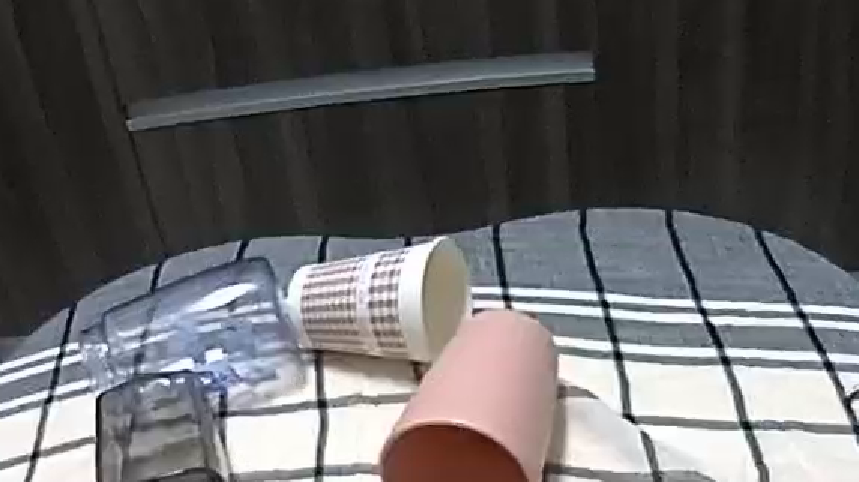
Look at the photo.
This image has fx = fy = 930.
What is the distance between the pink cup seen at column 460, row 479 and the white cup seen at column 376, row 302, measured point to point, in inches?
around 4.7in

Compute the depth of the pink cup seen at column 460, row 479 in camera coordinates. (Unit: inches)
around 17.5in

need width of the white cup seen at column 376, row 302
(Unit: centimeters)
around 5.9cm

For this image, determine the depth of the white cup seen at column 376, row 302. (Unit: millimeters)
around 509mm

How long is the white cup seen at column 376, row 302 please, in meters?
around 0.106m

